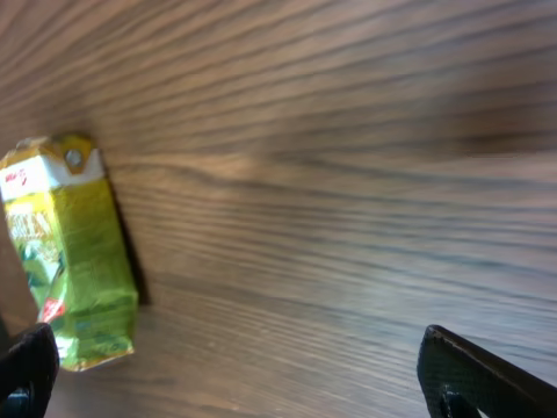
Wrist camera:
Q: Which way is the green packet seen at (55, 187) from the gripper, left or right? Tell me briefly.
A: The lateral correction needed for the green packet seen at (55, 187) is to the left.
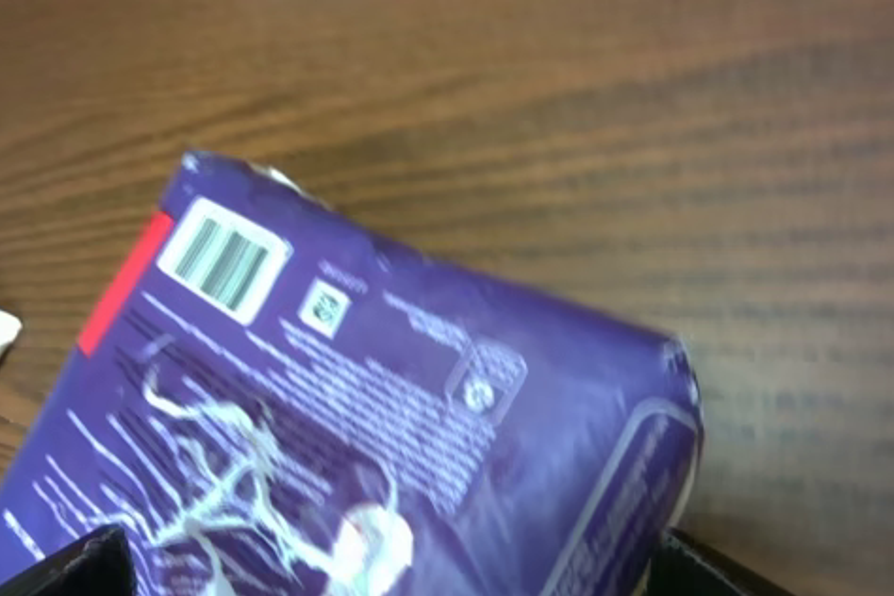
Q: Which way is the barcode seen at (223, 257) from the gripper, left or right? Tell me briefly.
A: The lateral correction needed for the barcode seen at (223, 257) is to the left.
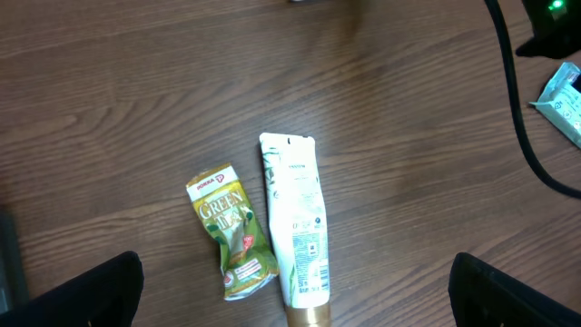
Q: Which way is the green packet seen at (249, 266) from the gripper, left or right? Tell me briefly.
A: The lateral correction needed for the green packet seen at (249, 266) is to the left.
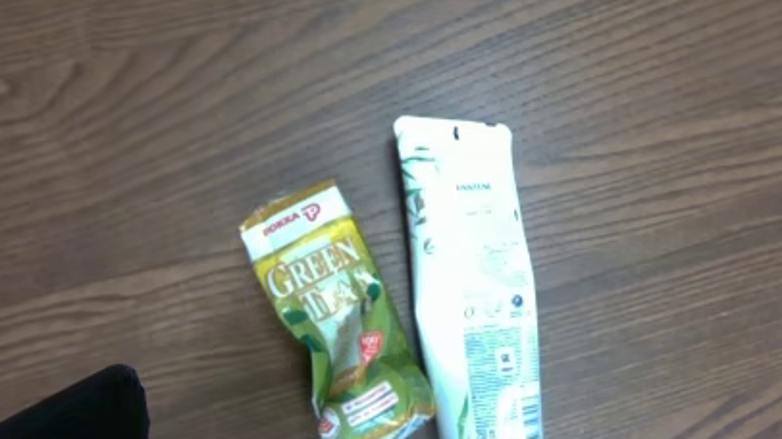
Q: Which way is the green packet seen at (372, 399) from the gripper, left or right? Tell me briefly.
A: The lateral correction needed for the green packet seen at (372, 399) is to the left.
